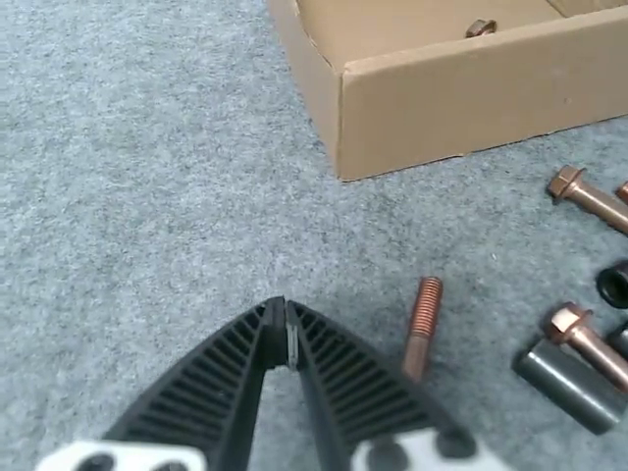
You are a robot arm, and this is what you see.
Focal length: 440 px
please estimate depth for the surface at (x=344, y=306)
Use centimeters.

about 19.1 cm

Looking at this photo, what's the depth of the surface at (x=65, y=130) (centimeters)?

about 25.2 cm

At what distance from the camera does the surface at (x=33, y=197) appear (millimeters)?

about 227 mm

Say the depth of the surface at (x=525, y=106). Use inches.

about 8.5 in

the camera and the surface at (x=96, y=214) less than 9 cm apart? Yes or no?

no

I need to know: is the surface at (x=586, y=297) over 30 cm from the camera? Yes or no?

no

